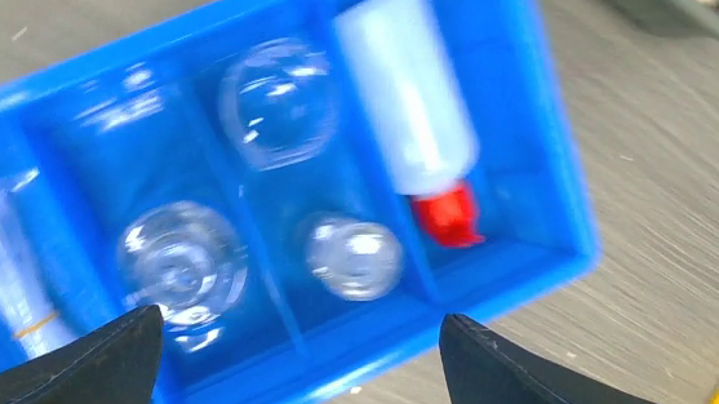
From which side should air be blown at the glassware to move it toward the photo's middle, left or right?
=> left
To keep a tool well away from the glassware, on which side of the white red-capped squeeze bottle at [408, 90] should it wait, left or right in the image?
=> right
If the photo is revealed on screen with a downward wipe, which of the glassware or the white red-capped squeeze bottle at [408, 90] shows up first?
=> the white red-capped squeeze bottle
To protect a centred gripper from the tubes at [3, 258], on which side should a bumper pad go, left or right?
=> left
